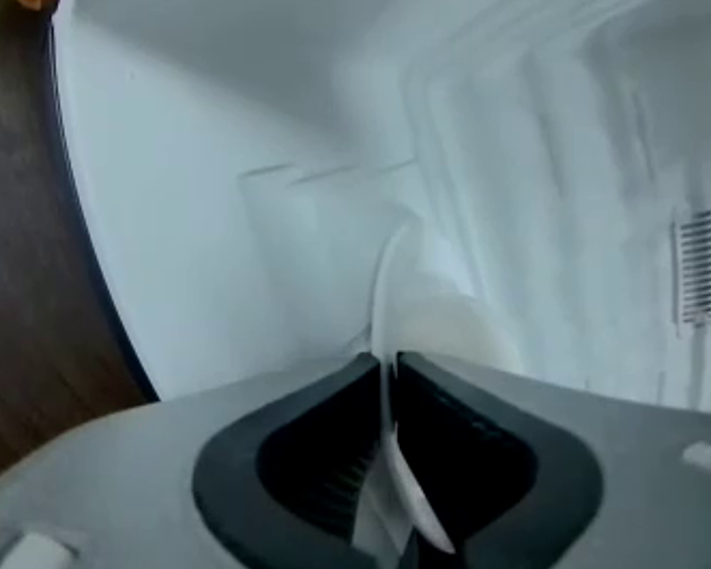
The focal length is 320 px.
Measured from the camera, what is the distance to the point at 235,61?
0.079 m

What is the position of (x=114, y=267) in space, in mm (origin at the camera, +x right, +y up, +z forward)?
(-56, 1, 69)

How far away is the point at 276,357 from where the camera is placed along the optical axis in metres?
0.102

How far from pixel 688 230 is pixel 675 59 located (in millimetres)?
109

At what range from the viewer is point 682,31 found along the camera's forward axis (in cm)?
9.0

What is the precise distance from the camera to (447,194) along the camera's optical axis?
0.209m

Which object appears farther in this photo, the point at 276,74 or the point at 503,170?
the point at 503,170

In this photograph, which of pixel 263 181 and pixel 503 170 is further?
pixel 503 170

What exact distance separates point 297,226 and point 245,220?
0.020 m

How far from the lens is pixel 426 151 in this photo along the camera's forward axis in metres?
0.186

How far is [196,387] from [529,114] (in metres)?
0.214

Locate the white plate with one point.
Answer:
[404,297]

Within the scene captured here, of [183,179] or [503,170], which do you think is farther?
[503,170]

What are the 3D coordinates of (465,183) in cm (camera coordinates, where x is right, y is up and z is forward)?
(7.6, 6.8, 20.7)

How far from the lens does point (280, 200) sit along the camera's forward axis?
0.333 ft

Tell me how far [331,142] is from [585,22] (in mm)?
161

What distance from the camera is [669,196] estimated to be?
14.2cm

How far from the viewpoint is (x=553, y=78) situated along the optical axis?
0.146 meters
